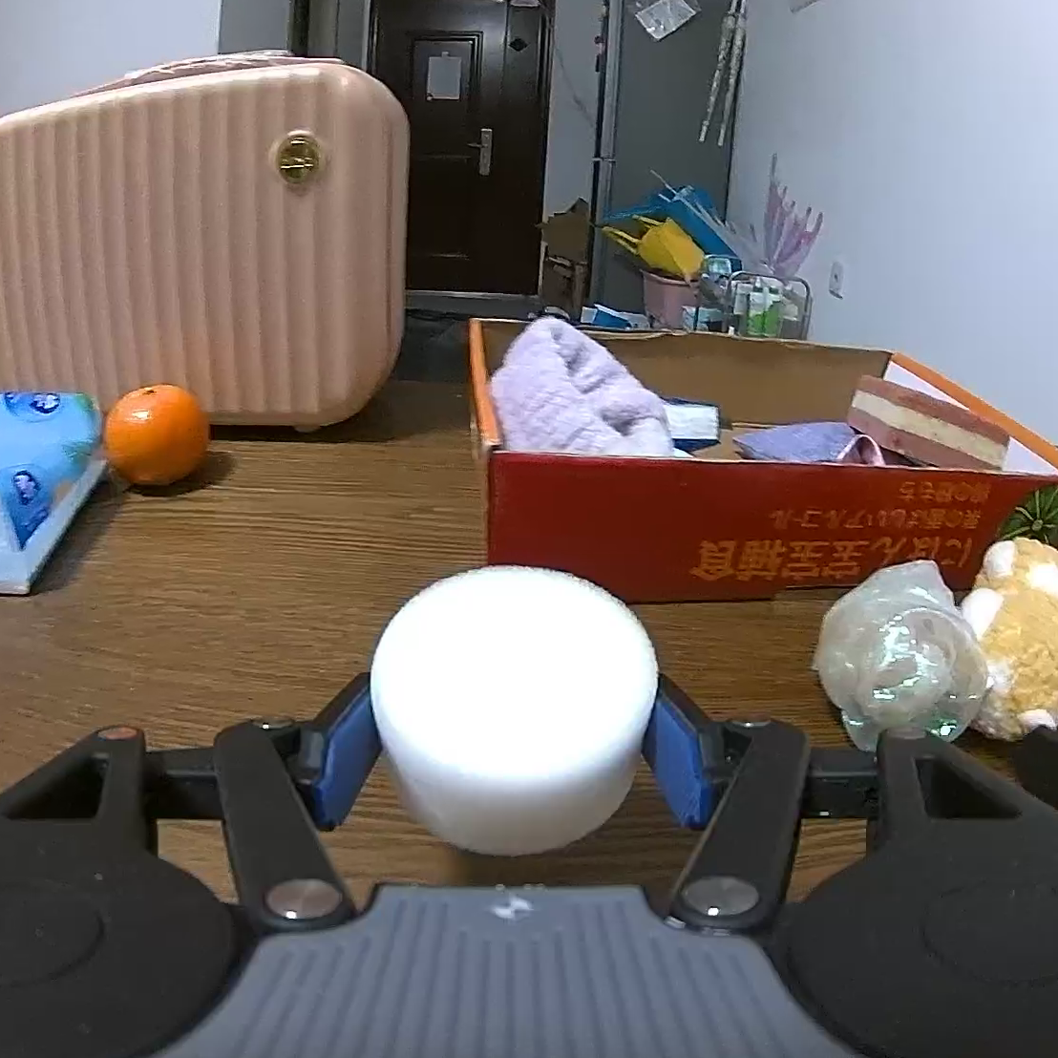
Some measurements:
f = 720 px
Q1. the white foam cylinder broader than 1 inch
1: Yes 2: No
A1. 1

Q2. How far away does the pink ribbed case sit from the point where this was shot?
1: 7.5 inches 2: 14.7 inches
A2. 2

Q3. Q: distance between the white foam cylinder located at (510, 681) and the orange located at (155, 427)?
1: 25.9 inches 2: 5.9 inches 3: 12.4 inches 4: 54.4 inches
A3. 3

